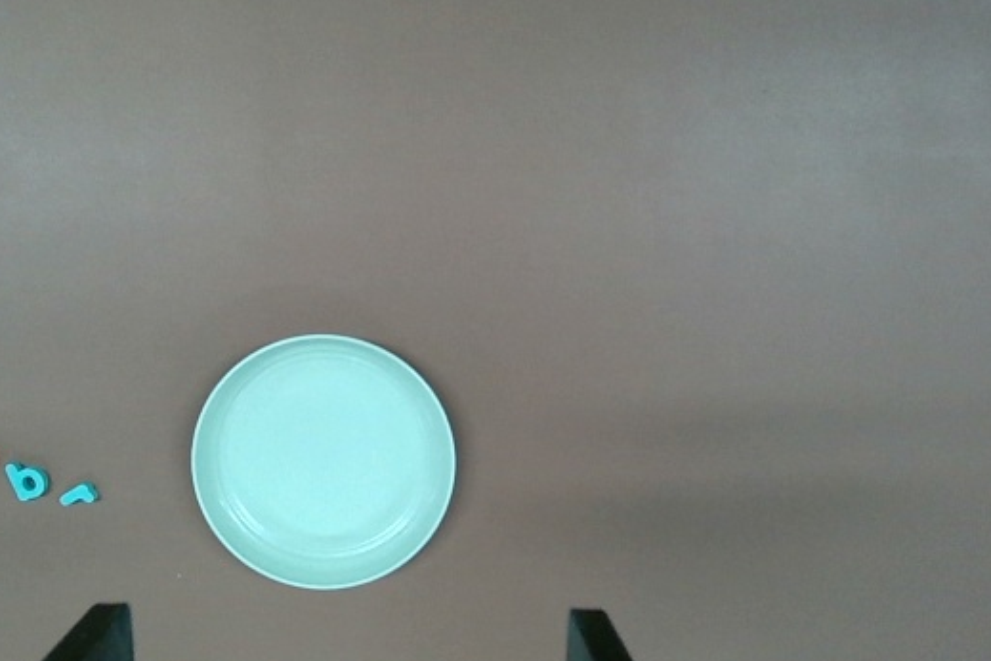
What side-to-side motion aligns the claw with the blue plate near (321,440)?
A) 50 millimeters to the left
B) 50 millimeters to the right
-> A
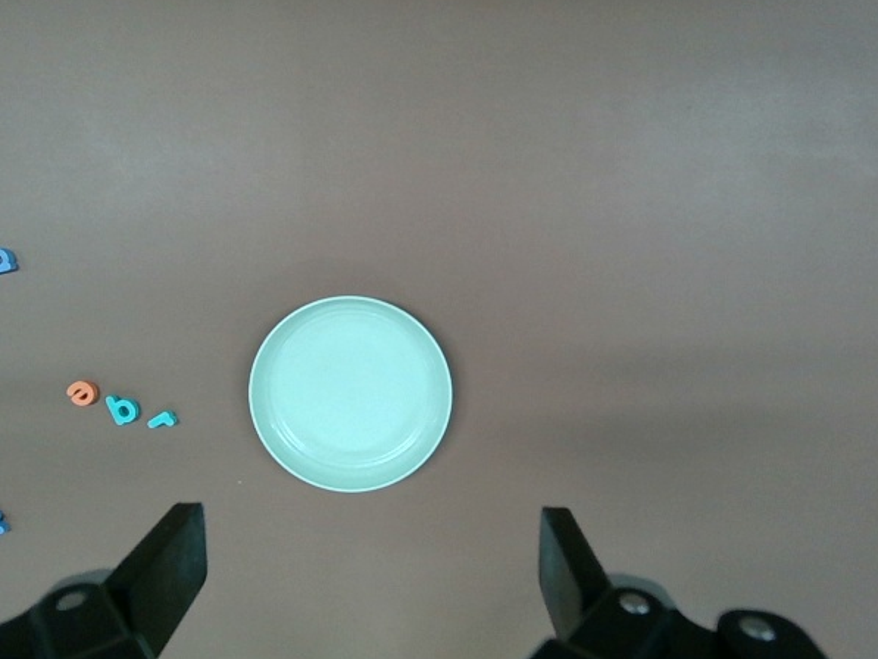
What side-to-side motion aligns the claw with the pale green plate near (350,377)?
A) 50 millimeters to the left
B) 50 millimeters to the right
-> A
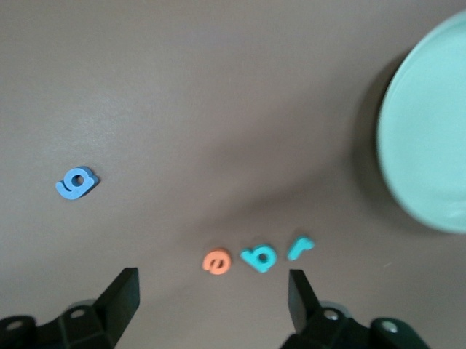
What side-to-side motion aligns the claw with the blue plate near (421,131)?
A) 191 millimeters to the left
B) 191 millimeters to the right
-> B
